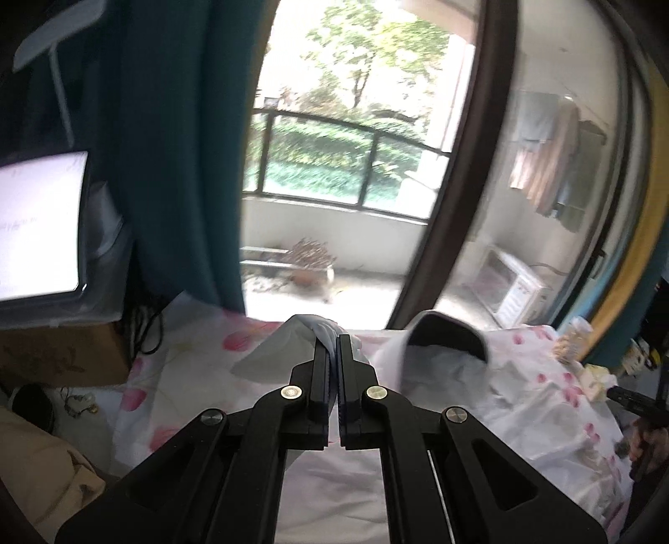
* **the surface at 234,131 depth value:** 20 cm
* **distance between the surface at 474,88 and the teal curtain at 176,159:** 48 cm
* **camera-to-surface at 209,103 distance:** 18 cm
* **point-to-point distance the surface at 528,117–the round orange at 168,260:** not in view
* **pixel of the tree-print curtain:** not in view
